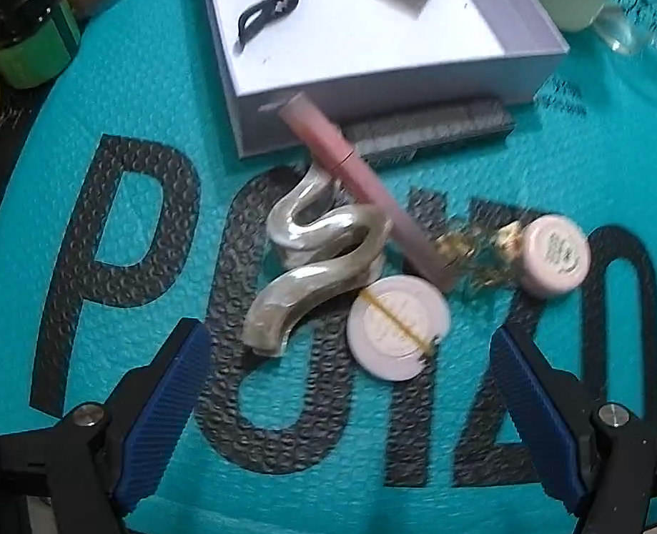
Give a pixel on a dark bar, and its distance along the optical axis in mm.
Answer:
[435, 131], 248 mm

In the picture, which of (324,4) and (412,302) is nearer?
(412,302)

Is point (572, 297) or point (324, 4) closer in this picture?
point (572, 297)

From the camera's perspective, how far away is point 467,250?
230mm

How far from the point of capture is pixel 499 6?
11.02 inches

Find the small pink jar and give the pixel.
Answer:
(556, 256)

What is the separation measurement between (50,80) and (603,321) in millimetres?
422

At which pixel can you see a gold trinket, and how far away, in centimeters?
(481, 256), 22.6 centimeters

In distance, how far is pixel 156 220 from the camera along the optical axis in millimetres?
236

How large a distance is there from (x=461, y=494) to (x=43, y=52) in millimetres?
379

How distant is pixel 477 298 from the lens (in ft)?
0.798

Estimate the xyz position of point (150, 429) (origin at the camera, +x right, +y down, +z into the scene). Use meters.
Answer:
(-0.035, 0.034, 0.079)

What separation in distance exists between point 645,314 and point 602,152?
0.424 ft

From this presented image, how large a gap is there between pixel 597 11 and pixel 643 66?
9.5 cm

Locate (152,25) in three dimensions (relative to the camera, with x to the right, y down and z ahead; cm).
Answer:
(-13.4, -17.4, 27.0)

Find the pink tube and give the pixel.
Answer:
(370, 196)

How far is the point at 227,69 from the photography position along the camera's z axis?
0.209m

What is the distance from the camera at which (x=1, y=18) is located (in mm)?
186

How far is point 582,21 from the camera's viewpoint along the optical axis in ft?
0.958

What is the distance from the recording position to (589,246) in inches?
10.28

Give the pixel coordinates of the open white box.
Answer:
(392, 60)

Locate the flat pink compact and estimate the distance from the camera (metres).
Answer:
(399, 332), 0.222 metres

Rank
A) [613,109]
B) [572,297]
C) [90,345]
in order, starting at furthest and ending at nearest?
[613,109], [572,297], [90,345]
